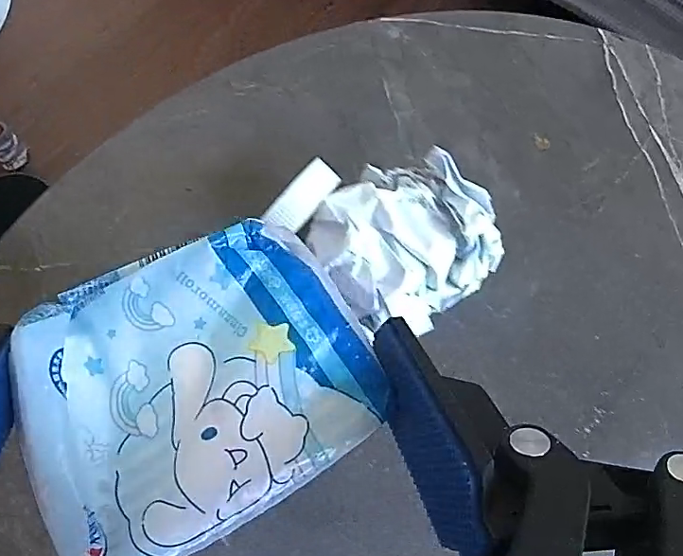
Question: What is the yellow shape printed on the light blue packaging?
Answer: A star

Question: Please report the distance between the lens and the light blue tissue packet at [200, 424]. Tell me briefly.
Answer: Depth: 4.0 inches.

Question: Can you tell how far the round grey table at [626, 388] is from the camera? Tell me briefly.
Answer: Looks like 7.2 inches.

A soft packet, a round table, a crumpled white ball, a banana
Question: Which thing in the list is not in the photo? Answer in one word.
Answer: Banana

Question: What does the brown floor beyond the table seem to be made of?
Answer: Wood

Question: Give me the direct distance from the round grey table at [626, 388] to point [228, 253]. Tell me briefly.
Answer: 5.8 inches

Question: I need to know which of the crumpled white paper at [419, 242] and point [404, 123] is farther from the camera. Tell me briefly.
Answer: Point [404, 123] is further.

